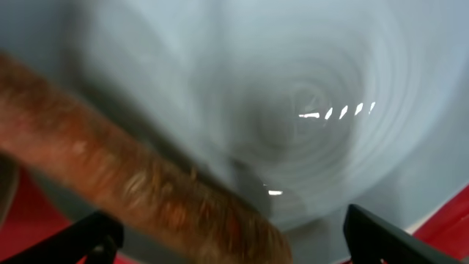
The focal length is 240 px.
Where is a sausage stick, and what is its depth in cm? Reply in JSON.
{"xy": [57, 136], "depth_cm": 5.7}
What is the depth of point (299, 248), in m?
0.136
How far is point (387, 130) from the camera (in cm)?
12.2
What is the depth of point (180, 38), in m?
0.082
